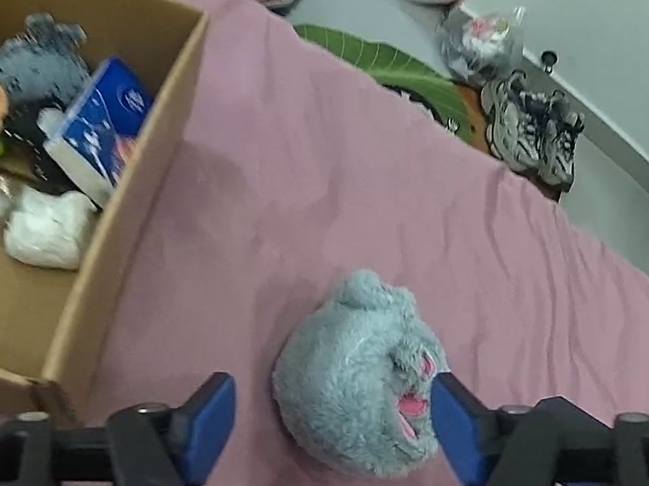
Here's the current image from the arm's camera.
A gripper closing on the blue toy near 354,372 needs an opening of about 9 centimetres.
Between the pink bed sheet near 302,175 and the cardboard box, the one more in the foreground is the cardboard box.
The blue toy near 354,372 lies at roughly 22 centimetres from the camera.
